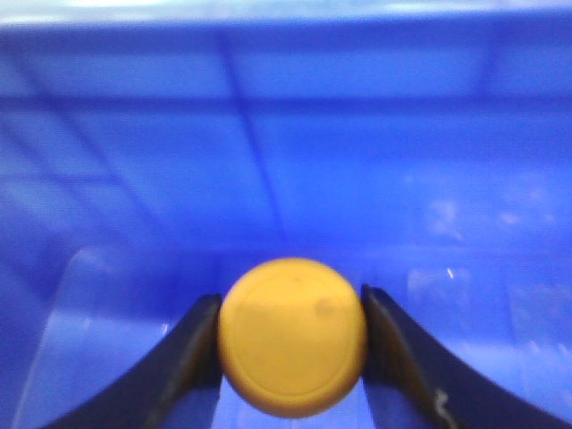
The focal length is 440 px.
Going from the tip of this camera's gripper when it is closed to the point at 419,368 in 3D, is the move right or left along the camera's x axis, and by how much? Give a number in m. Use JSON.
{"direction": "right", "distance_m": 0.022}

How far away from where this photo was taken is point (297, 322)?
104 millimetres

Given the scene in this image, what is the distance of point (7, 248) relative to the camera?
20.5 cm

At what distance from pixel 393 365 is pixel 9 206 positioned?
0.178 metres

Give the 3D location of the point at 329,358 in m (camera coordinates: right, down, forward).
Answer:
(0.009, 0.035, 0.100)

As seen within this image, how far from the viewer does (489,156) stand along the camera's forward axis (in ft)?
0.447

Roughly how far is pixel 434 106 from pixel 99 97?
0.306ft

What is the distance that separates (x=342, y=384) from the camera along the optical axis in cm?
9.7

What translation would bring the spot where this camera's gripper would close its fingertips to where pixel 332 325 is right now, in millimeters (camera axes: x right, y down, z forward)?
(9, -3, -14)

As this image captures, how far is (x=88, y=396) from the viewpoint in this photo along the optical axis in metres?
0.210

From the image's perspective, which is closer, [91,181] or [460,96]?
[460,96]

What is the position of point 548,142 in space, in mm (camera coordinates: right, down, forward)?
(75, -18, 128)

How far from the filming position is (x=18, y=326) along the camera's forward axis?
21.8 cm

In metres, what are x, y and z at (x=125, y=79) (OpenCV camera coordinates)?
(-0.044, -0.034, 0.118)

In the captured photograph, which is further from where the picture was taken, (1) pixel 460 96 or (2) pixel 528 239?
(2) pixel 528 239

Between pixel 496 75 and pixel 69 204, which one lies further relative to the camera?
pixel 69 204

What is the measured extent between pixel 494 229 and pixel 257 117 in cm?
11.2

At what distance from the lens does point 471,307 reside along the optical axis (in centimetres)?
21.0

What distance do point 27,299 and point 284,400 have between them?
0.602ft

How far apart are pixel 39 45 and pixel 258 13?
0.185 feet

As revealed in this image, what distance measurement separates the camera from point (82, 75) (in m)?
0.118

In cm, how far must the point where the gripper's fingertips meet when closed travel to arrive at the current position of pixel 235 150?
5.9

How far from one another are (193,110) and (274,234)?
3.37 inches

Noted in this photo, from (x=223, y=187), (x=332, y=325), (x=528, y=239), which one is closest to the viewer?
(x=332, y=325)

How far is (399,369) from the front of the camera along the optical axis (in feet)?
0.271

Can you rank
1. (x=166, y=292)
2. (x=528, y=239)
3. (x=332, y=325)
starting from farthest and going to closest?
(x=166, y=292), (x=528, y=239), (x=332, y=325)

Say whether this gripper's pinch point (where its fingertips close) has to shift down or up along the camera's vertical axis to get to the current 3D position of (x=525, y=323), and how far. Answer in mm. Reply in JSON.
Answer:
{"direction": "down", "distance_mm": 23}
